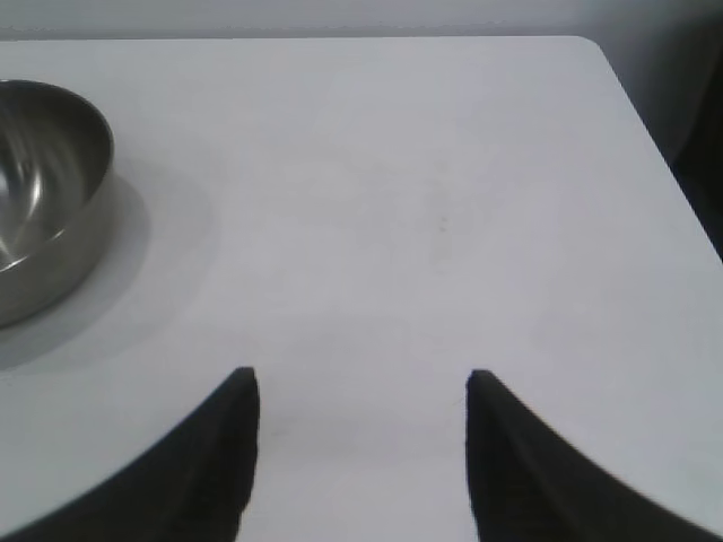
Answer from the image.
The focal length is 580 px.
Prompt: How much further from the lens than point (179,254) is point (533,68) (inches)?
Response: 6.8 inches

Prompt: Seen from the camera, which is farther off, point (671,430) or point (680,145)?
Response: point (680,145)

Prompt: Give an estimate of the distance between point (592,287) and point (707,176). [inches]
Response: 15.4 inches

Prompt: Distance of point (707,176) from the lens (inches)?
Response: 27.4 inches

Prompt: distance camera point (236,186)
[inches]
Response: 19.3 inches

Prompt: Is point (592,287) out past 40 inches from the camera? Reply YES or NO.
Response: NO

